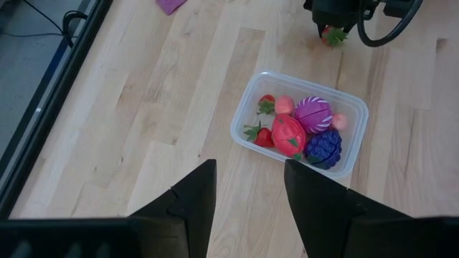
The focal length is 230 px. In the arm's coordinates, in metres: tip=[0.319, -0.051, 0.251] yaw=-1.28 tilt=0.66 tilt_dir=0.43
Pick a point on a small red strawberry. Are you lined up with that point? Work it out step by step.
Small red strawberry: pixel (333, 35)
Spot straight below the gripper: (256, 193)
Error right in the picture: about 0.138 m
Error up in the picture: about 0.253 m
Picture right, in the arm's axes = (cos(yaw), sin(yaw)) = (cos(-1.28), sin(-1.28)) = (0.287, -0.958)
Picture up, in the arm's axes = (-sin(yaw), cos(yaw)) = (0.958, 0.287)
Move = error right * picture right + error up * picture up = 0.138 * (0.287, -0.958) + 0.253 * (0.958, 0.287) = (0.282, -0.060) m
New position = tip + move = (0.319, -0.051) + (0.282, -0.060) = (0.601, -0.111) m
Length of the move = sqrt(0.282^2 + (-0.060)^2) = 0.288 m
Lined up (within 0.02 m)? 0.288 >= 0.02, so no
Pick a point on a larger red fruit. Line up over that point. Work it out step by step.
Larger red fruit: pixel (289, 135)
Spot straight below the gripper: (256, 193)
Error right in the picture: about 0.048 m
Error up in the picture: about 0.076 m
Picture right, in the arm's axes = (cos(yaw), sin(yaw)) = (cos(-1.28), sin(-1.28)) = (0.287, -0.958)
Picture up, in the arm's axes = (-sin(yaw), cos(yaw)) = (0.958, 0.287)
Move = error right * picture right + error up * picture up = 0.048 * (0.287, -0.958) + 0.076 * (0.958, 0.287) = (0.087, -0.024) m
New position = tip + move = (0.319, -0.051) + (0.087, -0.024) = (0.406, -0.075) m
Length of the move = sqrt(0.087^2 + (-0.024)^2) = 0.090 m
Lined up before moving (within 0.02 m)? 0.090 >= 0.02, so no
